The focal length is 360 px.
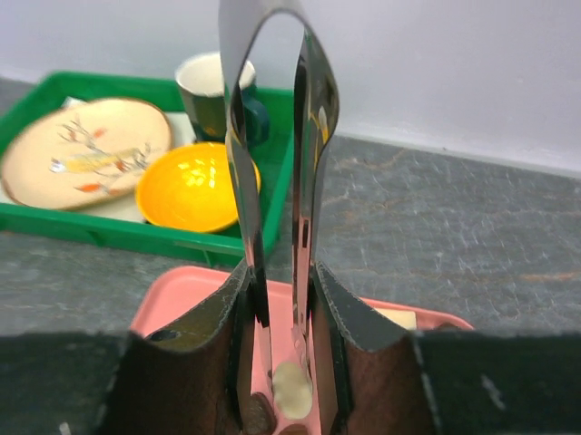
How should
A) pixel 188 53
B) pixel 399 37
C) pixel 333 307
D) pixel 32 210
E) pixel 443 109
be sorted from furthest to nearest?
pixel 188 53
pixel 443 109
pixel 399 37
pixel 32 210
pixel 333 307

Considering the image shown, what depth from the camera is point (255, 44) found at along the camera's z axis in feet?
1.510

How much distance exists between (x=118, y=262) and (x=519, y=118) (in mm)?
499

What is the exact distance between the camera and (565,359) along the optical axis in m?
0.032

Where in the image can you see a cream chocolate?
[293, 390]

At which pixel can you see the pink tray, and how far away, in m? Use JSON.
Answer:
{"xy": [182, 299], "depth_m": 0.338}

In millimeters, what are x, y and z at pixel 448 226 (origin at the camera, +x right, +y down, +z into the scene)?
(176, 9, 392)

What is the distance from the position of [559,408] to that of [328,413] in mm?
67

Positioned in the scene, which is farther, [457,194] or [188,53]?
[188,53]

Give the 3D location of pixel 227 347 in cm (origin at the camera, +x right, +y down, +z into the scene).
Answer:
(-1.2, 2.6, 7.2)

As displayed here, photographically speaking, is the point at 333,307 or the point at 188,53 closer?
the point at 333,307

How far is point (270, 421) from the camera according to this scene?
0.264 m

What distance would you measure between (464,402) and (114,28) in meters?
0.608

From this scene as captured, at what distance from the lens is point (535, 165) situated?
0.462 meters

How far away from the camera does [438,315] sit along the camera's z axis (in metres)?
0.314

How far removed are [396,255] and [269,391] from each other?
18.4 cm

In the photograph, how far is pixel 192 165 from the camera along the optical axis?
0.392 meters

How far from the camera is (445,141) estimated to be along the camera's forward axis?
1.594 feet

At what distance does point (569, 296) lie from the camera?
0.337 meters
